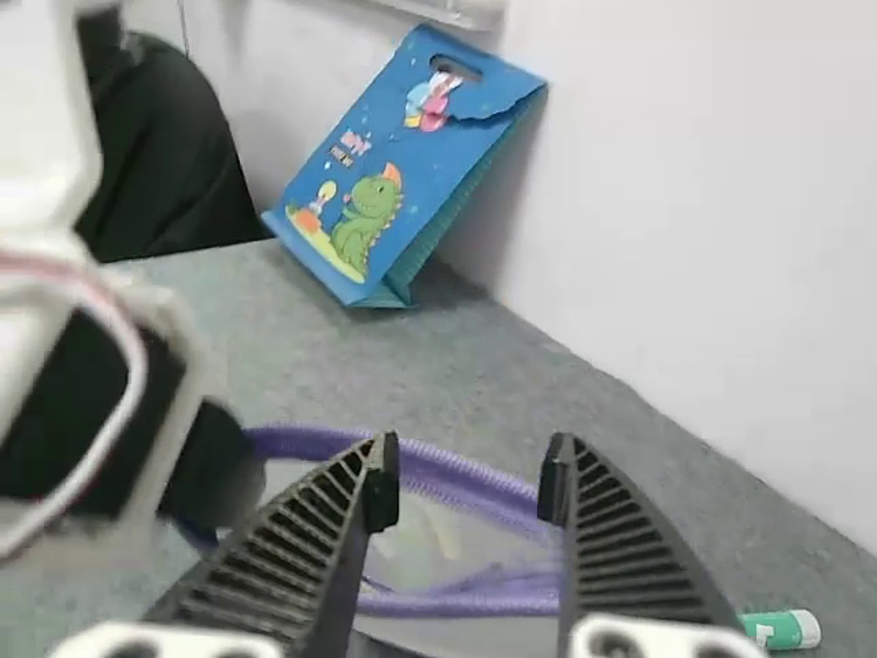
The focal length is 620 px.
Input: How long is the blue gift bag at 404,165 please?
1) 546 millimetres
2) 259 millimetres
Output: 2
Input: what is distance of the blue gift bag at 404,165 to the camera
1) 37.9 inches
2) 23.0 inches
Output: 2
